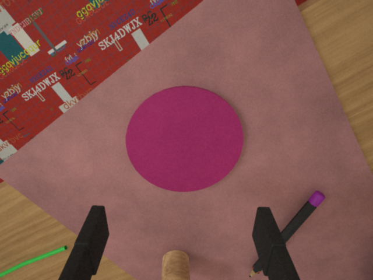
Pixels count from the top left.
<question>How far ahead along the tool axis is the cylinder from the TCP?</question>
<answer>0.066 m</answer>
<question>Looking at this frame, how far are the fingertips from the coaster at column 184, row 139?</question>
<answer>0.085 m</answer>
<question>Work out how far left or right the cylinder is from the claw.</question>
<answer>left: 0.008 m</answer>
